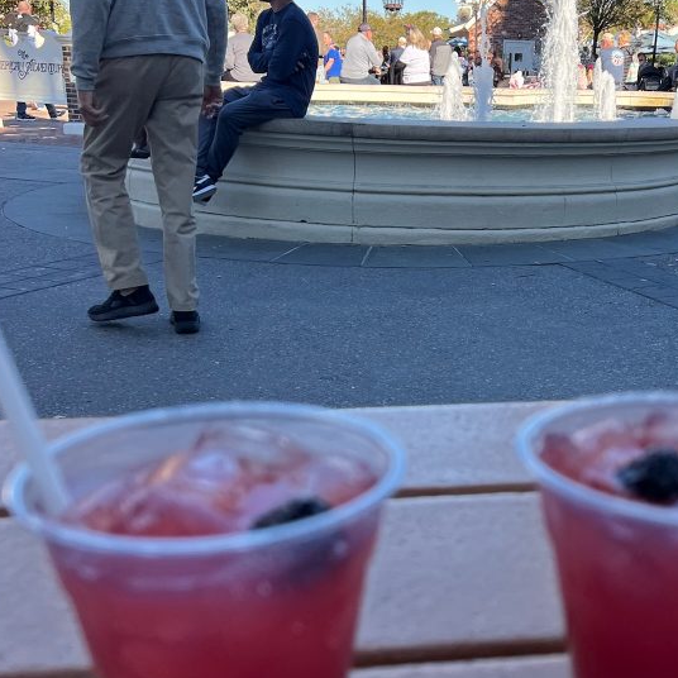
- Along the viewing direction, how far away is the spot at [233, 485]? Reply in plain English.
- From the lens, the spot at [233, 485] is about 359 mm away.
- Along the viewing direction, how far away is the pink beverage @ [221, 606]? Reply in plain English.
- From the lens, the pink beverage @ [221, 606] is about 342 mm away.
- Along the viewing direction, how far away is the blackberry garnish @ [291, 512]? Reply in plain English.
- From the lens, the blackberry garnish @ [291, 512] is about 349 mm away.
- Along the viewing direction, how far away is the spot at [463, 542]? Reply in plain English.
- From the lens, the spot at [463, 542] is about 458 mm away.
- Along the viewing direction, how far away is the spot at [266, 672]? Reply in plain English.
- From the lens, the spot at [266, 672] is about 351 mm away.
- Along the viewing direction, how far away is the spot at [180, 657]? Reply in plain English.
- From the lens, the spot at [180, 657] is about 346 mm away.
